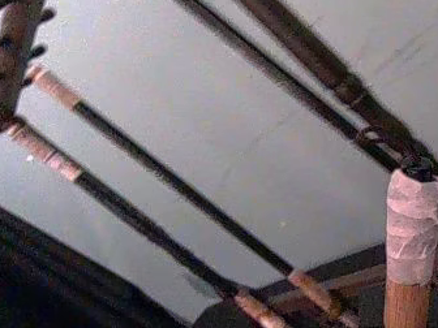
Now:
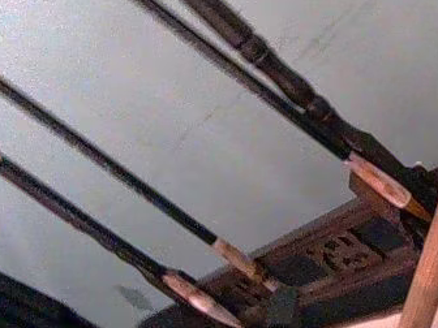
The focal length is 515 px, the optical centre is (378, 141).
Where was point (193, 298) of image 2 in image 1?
[263, 319]
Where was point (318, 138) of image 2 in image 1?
hidden
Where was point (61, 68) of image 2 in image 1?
[137, 68]
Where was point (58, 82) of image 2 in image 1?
[133, 82]
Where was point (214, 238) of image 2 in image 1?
[289, 269]
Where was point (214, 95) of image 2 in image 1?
[287, 102]
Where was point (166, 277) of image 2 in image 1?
[237, 297]
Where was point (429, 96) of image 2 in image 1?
out of view
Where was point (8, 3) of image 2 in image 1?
[88, 4]
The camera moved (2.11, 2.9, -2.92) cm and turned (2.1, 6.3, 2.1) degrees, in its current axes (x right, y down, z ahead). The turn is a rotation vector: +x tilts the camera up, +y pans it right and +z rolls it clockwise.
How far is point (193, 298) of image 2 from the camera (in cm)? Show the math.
Match in image 1: (263, 319)
Lens distortion: small
Corrected for the turn = (263, 319) rotated by (-2.1, -6.3, -2.1) degrees = (207, 352)
Parallax in y = 352 - 298 = 54 px
Pixels from centre = 352 - 141 = 211 px
Depth = (focal length * move down - pixels from centre * move ahead) / parallax = (515 * 2.9 - 211 * (-2.92)) / 54 = (1493.5 - (-616.12)) / 54 = 2109.62 / 54 = 39.1 cm
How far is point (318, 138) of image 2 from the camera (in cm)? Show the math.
Match in image 1: hidden, so can't triangulate
Depth by eye ≈ 23.9 cm
